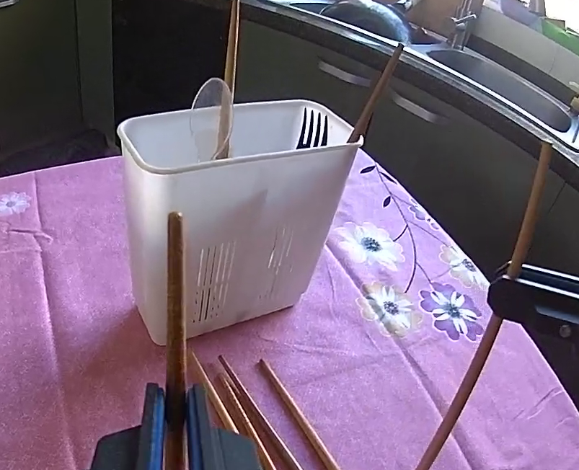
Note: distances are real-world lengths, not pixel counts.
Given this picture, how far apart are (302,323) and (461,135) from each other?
57.8cm

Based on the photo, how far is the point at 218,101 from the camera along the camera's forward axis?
0.874 ft

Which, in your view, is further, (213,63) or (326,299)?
(213,63)

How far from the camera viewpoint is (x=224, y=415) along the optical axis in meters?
0.274

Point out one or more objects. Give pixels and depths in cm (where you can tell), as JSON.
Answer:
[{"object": "pink floral tablecloth", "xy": [5, 350], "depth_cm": 26.7}, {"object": "pale translucent spoon", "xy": [212, 123], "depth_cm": 27.2}, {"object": "dark brown chopstick", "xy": [176, 321]}, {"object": "white utensil caddy", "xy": [236, 242], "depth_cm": 26.9}]

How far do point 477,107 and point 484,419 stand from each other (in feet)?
1.879

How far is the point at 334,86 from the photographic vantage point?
0.918 metres

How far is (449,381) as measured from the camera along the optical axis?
1.131 ft

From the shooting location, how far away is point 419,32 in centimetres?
106.7

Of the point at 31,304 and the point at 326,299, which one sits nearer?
the point at 31,304

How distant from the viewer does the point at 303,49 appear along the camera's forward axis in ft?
3.029

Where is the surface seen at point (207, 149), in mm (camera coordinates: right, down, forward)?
(-51, -55, 277)

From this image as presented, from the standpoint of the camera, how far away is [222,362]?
305 millimetres

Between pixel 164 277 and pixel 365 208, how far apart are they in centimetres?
30.1

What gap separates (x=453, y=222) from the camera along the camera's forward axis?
0.852 m

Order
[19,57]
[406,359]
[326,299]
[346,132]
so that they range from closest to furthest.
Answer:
[346,132], [406,359], [326,299], [19,57]

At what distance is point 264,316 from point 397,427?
13.7 centimetres

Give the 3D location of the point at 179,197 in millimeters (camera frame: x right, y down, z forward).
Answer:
(-55, -19, 220)
